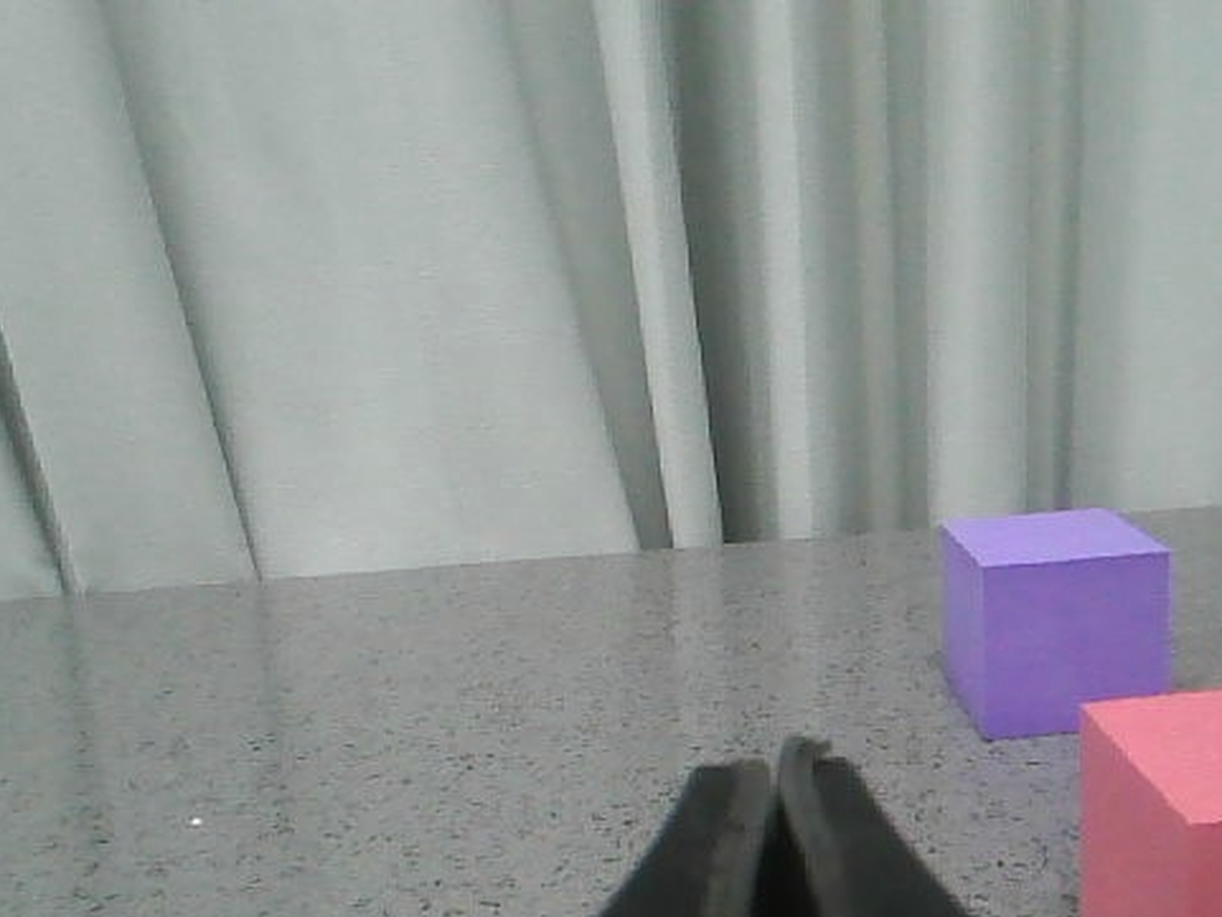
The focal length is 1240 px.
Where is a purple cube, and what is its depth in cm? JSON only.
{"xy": [1055, 595], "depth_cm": 39.5}
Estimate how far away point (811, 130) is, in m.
0.623
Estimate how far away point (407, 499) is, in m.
0.655
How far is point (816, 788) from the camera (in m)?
0.110
